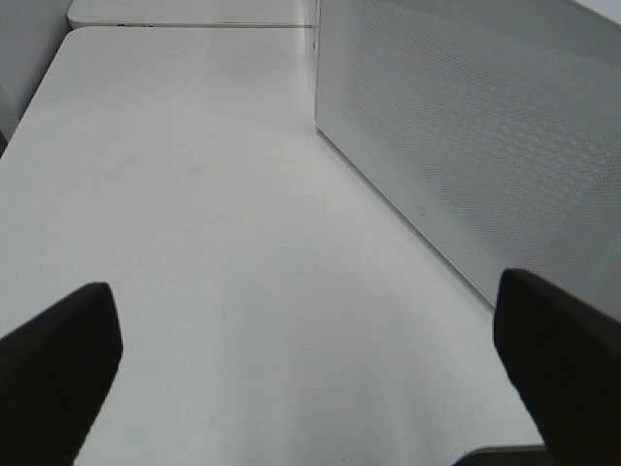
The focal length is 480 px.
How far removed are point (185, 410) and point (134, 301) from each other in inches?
4.03

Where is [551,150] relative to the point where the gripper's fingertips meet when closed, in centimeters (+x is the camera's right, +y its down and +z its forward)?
(14.5, -6.8, 16.8)

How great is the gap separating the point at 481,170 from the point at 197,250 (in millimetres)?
247

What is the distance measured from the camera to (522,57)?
0.281 metres

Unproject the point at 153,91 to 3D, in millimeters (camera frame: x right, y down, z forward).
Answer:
(-186, -144, 578)

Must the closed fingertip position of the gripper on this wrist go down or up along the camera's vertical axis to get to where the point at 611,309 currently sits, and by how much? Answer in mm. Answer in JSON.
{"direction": "down", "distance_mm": 28}

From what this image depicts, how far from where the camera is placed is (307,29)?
68.3 centimetres

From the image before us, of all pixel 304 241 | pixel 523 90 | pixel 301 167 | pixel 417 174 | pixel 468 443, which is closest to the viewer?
pixel 523 90

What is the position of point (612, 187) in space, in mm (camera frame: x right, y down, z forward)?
(167, -13, 265)

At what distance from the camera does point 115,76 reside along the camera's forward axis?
1.959 feet

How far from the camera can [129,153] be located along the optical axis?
1.663ft

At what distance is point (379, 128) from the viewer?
42.9 cm

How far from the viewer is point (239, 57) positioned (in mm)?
632

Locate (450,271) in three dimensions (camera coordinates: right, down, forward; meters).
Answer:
(0.125, 0.052, 0.423)

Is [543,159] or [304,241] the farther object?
[304,241]

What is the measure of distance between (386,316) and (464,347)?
63 millimetres

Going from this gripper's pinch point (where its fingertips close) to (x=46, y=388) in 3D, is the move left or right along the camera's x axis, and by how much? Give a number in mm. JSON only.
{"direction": "left", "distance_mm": 48}

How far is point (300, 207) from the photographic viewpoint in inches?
18.34

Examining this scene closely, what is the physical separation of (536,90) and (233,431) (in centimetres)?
29.3

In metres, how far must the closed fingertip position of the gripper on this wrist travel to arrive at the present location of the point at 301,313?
0.276

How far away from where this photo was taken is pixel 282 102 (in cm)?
57.3

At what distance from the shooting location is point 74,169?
0.490 meters

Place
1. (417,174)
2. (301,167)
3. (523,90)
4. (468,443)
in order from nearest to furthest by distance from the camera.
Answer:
(523,90) → (468,443) → (417,174) → (301,167)

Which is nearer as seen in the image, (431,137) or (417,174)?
(431,137)

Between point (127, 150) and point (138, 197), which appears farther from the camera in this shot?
point (127, 150)

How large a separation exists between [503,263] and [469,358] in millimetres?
78

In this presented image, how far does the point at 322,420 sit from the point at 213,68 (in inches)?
17.69
